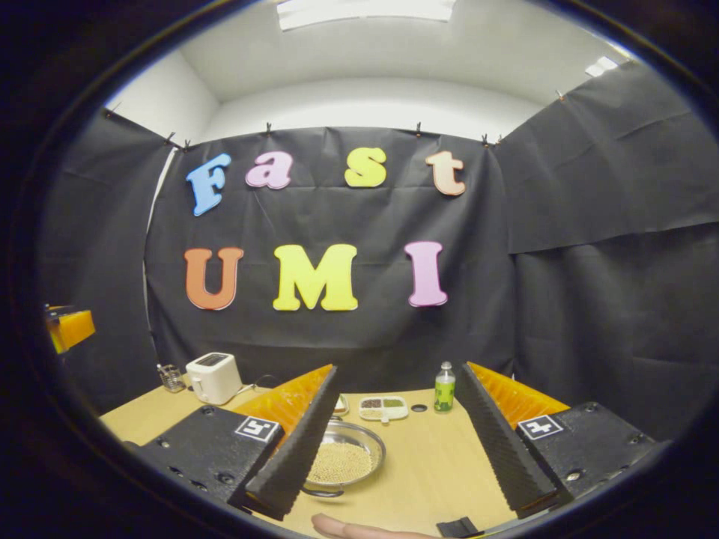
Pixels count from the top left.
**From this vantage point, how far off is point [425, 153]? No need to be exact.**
115 cm

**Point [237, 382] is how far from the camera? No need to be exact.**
77 cm

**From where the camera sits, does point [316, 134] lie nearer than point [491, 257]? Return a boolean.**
false

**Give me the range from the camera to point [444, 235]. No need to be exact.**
104 cm

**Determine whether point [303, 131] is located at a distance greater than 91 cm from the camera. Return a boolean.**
true

